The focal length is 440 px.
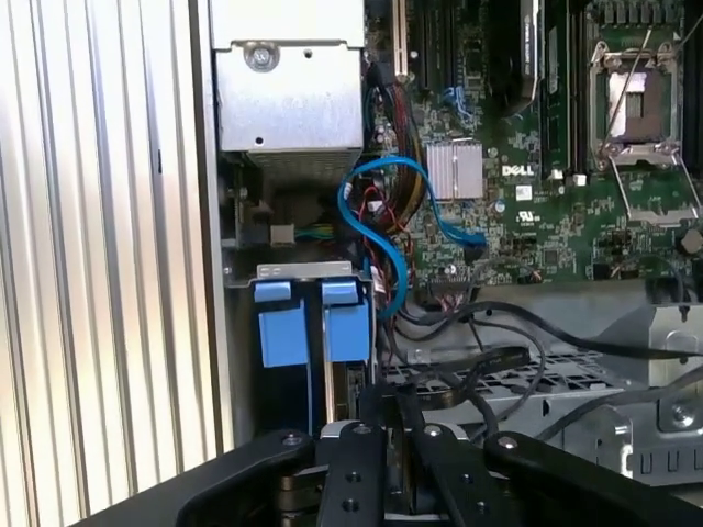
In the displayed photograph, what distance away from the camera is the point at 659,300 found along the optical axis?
38.3 centimetres

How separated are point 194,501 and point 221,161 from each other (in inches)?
5.75

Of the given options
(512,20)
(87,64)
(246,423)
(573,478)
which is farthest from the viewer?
(87,64)

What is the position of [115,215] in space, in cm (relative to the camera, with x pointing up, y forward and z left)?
(4.2, 33.6, 18.2)

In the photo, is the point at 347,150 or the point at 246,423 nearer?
the point at 347,150

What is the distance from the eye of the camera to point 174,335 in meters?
0.346

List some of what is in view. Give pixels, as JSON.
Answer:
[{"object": "blue wire", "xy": [381, 242]}]

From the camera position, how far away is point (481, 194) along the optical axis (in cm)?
34.3

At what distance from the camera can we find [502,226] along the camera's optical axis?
354 mm

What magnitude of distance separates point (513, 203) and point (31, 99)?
381 millimetres

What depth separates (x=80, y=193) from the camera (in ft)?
1.086

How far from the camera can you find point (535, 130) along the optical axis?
35.1 cm

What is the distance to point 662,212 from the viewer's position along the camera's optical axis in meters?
0.367

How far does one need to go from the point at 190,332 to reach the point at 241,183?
177mm

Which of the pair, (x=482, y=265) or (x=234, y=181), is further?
(x=482, y=265)

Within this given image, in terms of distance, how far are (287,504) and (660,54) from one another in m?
0.438

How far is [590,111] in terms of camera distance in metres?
0.349

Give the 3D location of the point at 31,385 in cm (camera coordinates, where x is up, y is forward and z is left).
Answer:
(-9.1, 33.4, 24.8)
